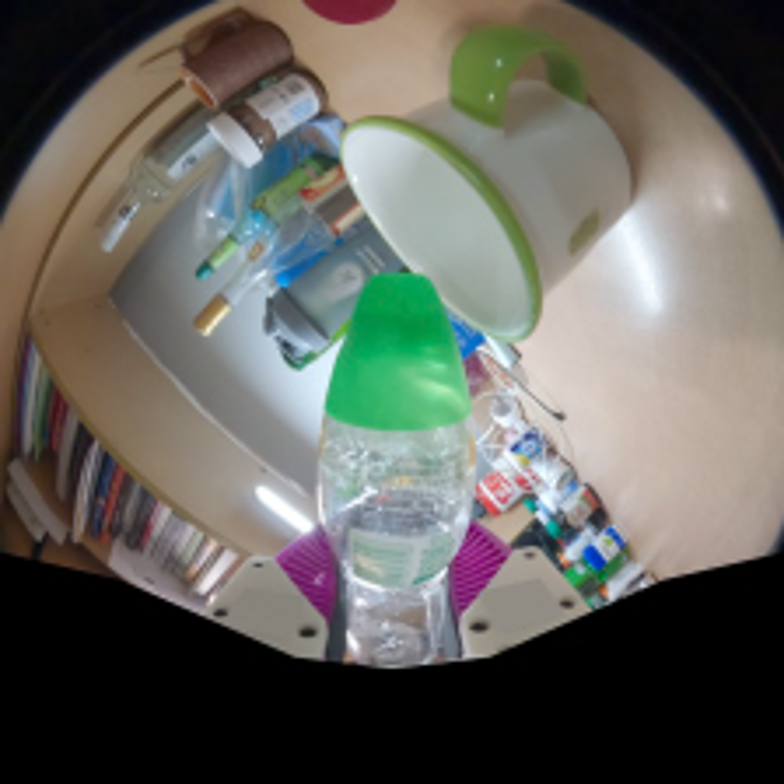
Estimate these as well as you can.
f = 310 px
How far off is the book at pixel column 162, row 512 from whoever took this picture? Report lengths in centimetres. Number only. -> 33.7
